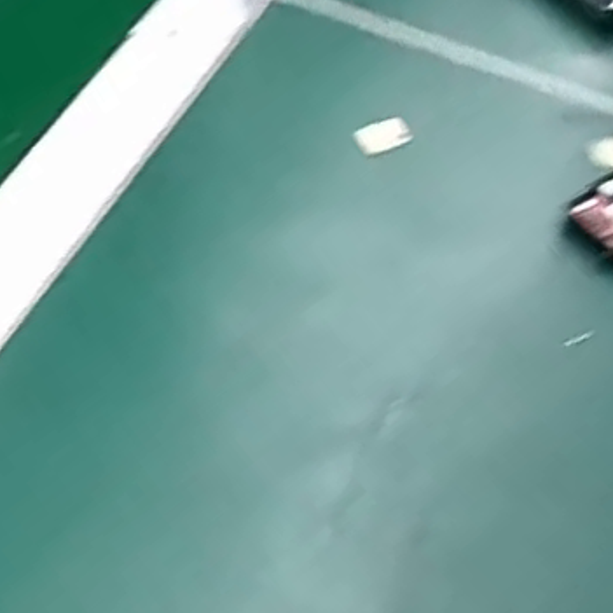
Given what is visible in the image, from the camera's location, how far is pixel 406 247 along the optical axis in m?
0.460

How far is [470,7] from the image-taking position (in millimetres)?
620

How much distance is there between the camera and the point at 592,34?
585 millimetres

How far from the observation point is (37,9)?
62.8cm

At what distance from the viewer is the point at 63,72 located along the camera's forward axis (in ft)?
2.109

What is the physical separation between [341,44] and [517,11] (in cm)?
13.0

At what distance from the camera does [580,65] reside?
60.2 cm

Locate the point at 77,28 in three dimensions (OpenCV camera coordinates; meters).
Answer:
(-0.134, -0.162, 0.627)

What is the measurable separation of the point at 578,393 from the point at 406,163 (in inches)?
4.99

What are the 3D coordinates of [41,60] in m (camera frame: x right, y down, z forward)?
(-0.159, -0.147, 0.642)

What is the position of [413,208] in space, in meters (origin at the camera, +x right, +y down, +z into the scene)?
(0.045, -0.042, 0.471)

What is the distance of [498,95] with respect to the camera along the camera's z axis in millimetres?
510

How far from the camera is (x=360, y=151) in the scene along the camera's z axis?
486 mm

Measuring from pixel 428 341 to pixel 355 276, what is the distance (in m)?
0.043

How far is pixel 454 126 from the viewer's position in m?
0.499

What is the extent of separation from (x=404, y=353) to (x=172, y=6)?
0.647 ft
